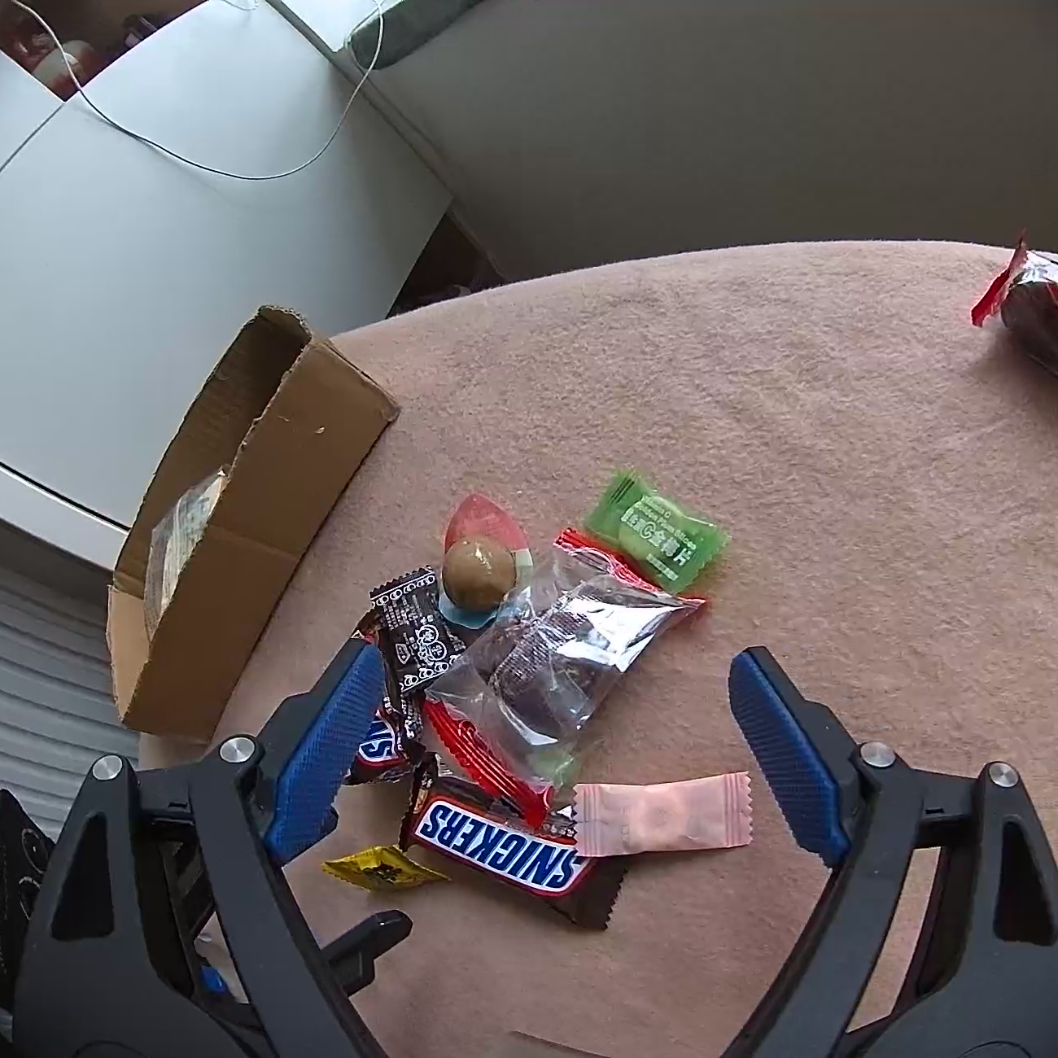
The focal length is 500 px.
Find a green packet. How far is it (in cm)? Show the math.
Location: (657, 530)
Endpoints: (634, 563), (675, 503)
Span in the image = sqrt((675 - 634)^2 + (563 - 503)^2) = 73 px
True span: about 2.3 cm
Depth = focal length * true span / span in the image = 500 * 2.3 / 73 = 15.8 cm
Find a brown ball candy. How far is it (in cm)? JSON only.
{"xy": [477, 571], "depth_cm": 17.0}
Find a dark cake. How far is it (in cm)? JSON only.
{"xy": [556, 651], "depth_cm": 13.0}
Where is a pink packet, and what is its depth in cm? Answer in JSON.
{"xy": [662, 814], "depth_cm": 11.8}
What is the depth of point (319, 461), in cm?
23.1
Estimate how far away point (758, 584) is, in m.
0.138
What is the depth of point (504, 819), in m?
0.128
